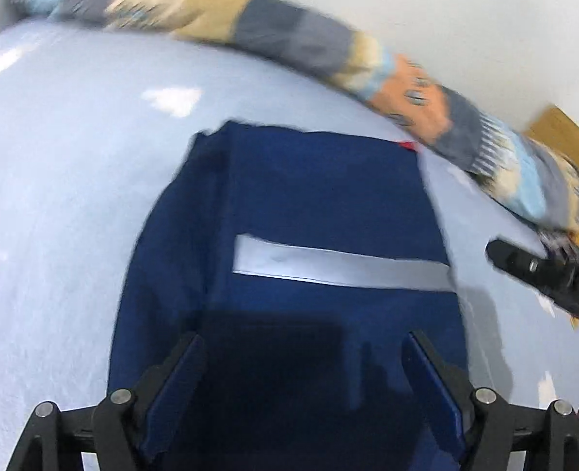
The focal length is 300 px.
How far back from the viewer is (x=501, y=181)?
1.900 feet

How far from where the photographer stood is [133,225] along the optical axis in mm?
210

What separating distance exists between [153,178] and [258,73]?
328mm

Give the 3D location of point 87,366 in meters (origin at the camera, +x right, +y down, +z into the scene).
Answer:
(-0.124, 0.076, 0.138)

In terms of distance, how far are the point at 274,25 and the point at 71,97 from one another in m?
0.36

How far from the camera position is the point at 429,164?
531 mm

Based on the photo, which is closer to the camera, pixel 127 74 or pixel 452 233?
pixel 127 74

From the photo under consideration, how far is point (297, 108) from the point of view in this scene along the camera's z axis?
435 mm

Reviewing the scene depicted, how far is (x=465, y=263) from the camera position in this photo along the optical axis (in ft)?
1.21

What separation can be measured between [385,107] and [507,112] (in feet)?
3.03

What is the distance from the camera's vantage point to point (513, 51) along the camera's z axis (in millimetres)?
764

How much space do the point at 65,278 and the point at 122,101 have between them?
0.776ft

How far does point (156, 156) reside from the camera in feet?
0.86

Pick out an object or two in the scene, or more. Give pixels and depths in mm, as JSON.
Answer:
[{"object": "bed", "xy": [51, 208], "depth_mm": 186}]

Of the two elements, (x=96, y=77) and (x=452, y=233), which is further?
(x=452, y=233)

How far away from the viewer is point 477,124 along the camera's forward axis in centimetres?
54.5

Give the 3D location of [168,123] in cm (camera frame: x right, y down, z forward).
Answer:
(-13.6, -12.6, 29.9)

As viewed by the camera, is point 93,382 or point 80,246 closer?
point 93,382
